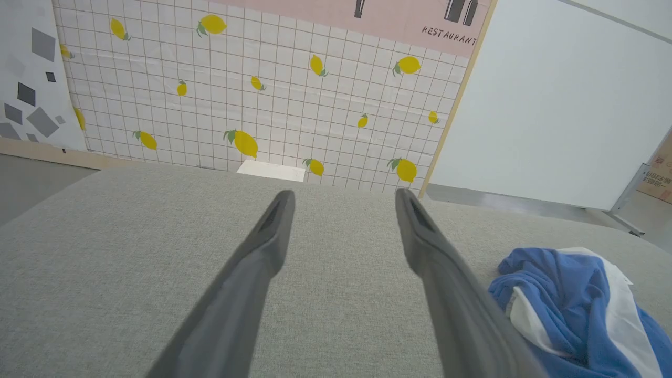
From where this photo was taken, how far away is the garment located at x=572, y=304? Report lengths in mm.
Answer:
202 mm or so.
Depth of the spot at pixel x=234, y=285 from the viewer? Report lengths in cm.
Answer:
Close to 6.7 cm.
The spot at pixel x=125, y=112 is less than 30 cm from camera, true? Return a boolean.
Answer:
false
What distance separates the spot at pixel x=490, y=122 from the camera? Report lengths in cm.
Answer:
Its depth is about 104.1 cm.
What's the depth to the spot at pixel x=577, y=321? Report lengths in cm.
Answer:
Roughly 19.3 cm.
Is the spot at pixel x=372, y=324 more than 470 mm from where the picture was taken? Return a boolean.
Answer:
false
